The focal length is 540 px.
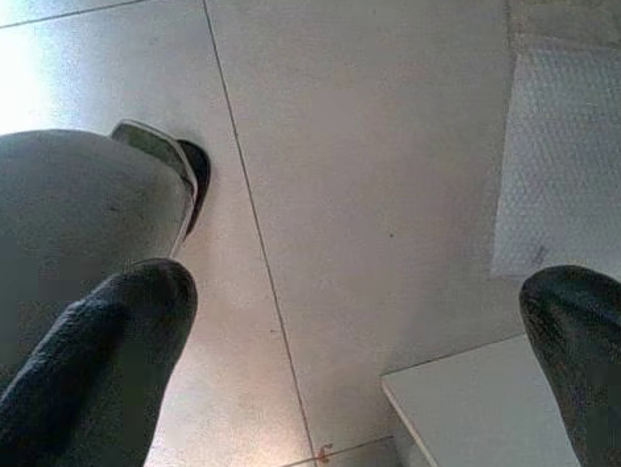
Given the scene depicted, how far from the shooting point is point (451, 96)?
58.8 cm

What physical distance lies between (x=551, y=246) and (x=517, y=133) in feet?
0.461

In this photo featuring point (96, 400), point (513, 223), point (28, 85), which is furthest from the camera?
point (513, 223)

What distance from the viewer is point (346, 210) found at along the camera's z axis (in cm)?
60.8

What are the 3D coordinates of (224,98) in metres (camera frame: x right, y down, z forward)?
(-0.091, -0.144, 0.565)

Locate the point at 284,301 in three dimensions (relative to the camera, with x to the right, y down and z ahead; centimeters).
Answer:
(-3.1, 7.9, 62.6)

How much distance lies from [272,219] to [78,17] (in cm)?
28.4

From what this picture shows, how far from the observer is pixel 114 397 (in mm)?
70

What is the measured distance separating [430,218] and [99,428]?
22.70 inches

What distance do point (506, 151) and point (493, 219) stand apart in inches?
3.15

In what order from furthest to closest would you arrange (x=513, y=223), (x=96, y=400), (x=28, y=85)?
1. (x=513, y=223)
2. (x=28, y=85)
3. (x=96, y=400)

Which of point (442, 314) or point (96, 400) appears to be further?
point (442, 314)

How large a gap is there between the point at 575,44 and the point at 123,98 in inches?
19.44

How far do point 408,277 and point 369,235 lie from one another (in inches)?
2.77

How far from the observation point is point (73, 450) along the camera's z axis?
6.0cm

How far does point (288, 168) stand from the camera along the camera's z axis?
59.0 cm

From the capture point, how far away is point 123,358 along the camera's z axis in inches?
2.83

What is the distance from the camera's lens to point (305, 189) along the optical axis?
598 mm

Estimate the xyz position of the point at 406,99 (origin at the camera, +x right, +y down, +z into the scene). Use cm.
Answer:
(10.6, -14.7, 58.5)

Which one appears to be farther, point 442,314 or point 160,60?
point 442,314

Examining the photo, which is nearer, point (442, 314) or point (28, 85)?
point (28, 85)

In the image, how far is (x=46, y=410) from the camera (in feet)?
0.199

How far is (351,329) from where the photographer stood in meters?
0.643
